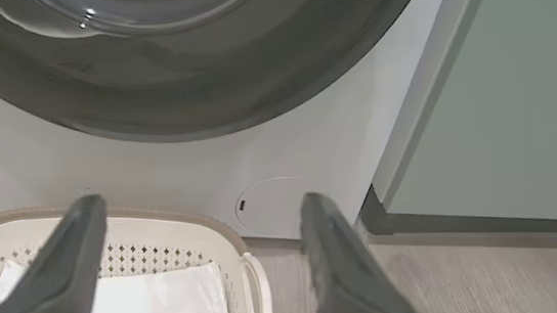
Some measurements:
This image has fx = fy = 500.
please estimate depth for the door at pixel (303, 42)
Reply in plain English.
The distance between the lens and the door at pixel (303, 42) is 47.1 cm.
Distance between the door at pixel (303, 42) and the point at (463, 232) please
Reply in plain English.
The distance of the door at pixel (303, 42) from the point at (463, 232) is about 50.8 cm.
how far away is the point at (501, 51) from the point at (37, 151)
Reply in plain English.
The estimated distance from the point at (501, 51) to the point at (37, 151) is 53.1 cm.
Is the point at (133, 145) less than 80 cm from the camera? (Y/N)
Y
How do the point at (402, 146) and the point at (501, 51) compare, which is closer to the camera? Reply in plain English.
Out of the point at (402, 146) and the point at (501, 51), closest to the camera is the point at (501, 51).
